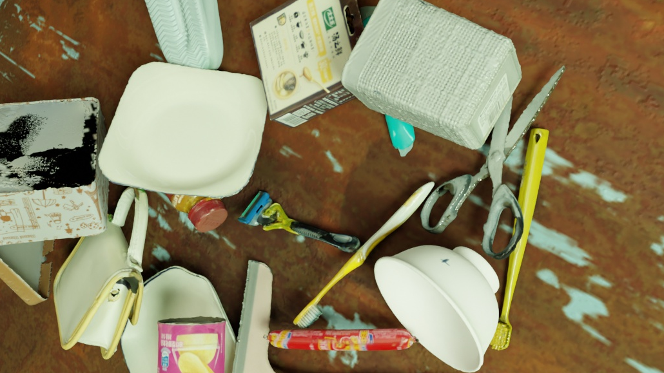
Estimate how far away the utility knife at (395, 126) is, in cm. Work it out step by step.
Edges: (370, 6), (407, 153)
True size across the line of sight ≈ 14.7 cm
Size in pixels = √((407 − 370)² + (153 − 6)²) = 152 px
Focal length ≈ 590 px
Distance from the camera = focal length × true size ÷ size in pixels = 590 × 14.7 ÷ 152 = 57.1 cm
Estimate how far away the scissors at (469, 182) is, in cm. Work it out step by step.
Edges: (563, 66), (487, 255)
True size across the line of sight ≈ 17.4 cm
Size in pixels = √((563 − 487)² + (255 − 66)²) = 204 px
Distance from the camera = focal length × true size ÷ size in pixels = 590 × 17.4 ÷ 204 = 50.3 cm
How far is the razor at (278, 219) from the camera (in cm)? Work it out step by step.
Edges: (244, 209), (360, 244)
True size across the line of sight ≈ 12.5 cm
Size in pixels = √((360 − 244)² + (244 − 209)²) = 121 px
Distance from the camera = focal length × true size ÷ size in pixels = 590 × 12.5 ÷ 121 = 61.0 cm
